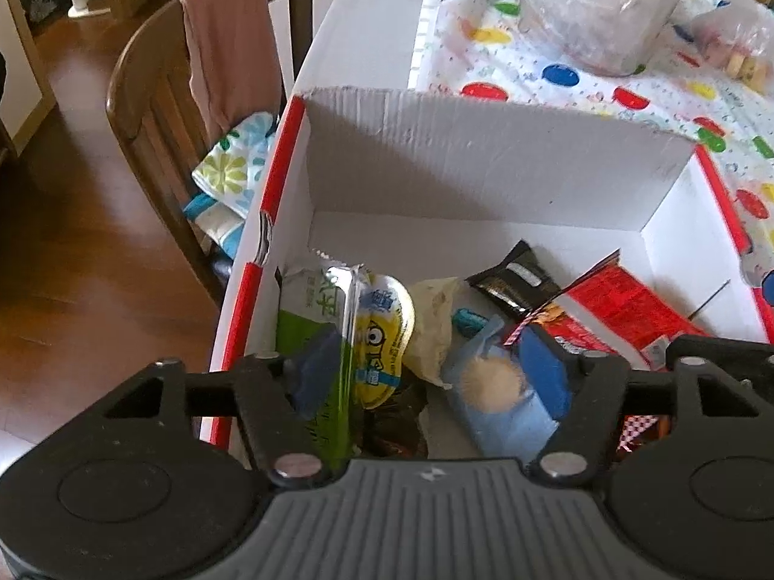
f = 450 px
Question: One person says the black packet seen at (x=518, y=283) is left of the yellow snack pack seen at (x=384, y=324) in the camera view; another says right. Which word did the mistaken person use: right or left?
[1] right [2] left
Answer: 2

Question: Which direction should a lid resting on the black packet seen at (x=518, y=283) be shifted in the image to cover the yellow snack pack seen at (x=384, y=324) instead, right or left?
[1] left [2] right
Answer: 1

